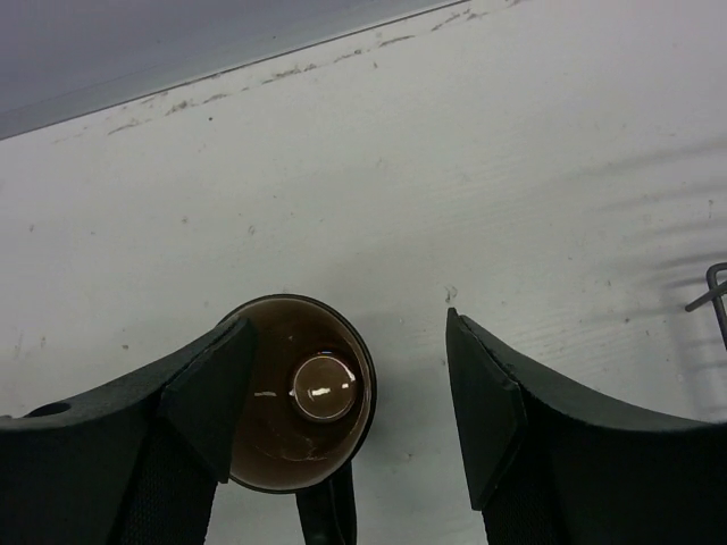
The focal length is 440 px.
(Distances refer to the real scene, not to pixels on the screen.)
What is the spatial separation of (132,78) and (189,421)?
30.4 centimetres

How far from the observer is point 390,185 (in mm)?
251

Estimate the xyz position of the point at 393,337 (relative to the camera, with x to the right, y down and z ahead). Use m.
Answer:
(0.012, 0.032, 0.230)

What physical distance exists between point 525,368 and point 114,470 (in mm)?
84

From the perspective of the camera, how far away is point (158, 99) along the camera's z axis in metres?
0.29

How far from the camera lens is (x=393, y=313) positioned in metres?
0.23

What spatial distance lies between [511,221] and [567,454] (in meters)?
0.18

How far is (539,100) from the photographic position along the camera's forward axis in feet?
0.82

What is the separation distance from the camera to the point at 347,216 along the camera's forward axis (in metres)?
0.25

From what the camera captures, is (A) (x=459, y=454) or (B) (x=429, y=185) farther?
(B) (x=429, y=185)

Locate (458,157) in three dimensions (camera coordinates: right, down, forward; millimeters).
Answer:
(49, -67, 249)

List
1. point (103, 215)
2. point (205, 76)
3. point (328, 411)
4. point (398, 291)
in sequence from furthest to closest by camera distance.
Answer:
point (205, 76) → point (103, 215) → point (398, 291) → point (328, 411)

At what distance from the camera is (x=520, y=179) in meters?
0.24

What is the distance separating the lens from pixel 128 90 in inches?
12.10

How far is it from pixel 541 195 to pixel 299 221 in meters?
0.13

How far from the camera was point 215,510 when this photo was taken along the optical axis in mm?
221

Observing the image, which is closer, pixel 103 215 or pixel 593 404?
pixel 593 404

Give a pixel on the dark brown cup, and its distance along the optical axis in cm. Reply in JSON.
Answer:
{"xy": [298, 392], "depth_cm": 21.5}
